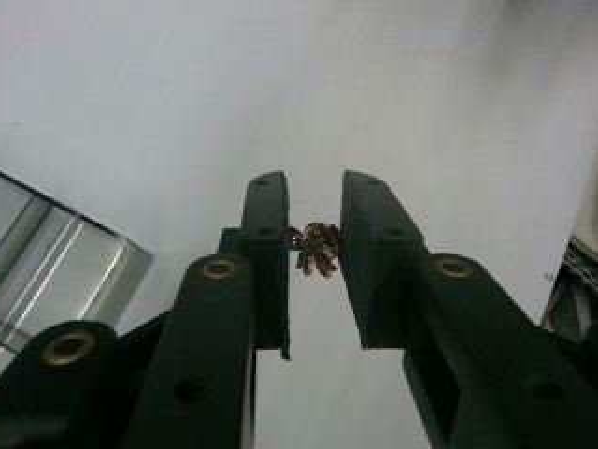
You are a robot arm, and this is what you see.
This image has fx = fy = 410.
Quick one: depth of point [139, 58]? (in cm) A rough figure will do.
=> 23cm.
Please compute the straight-line distance between point [393, 57] and point [253, 58]. (in cm) A rough figure will do.
=> 8cm.
I need the depth offset of point [393, 57] relative to point [105, 320], please. (in cm) A rough figure will do.
=> 5cm.
In this picture, how far from the camera is point [253, 58]? (in cm) A rough figure will do.
=> 23cm.
point [230, 36] or point [348, 313] nearer to camera
=> Point [348, 313].
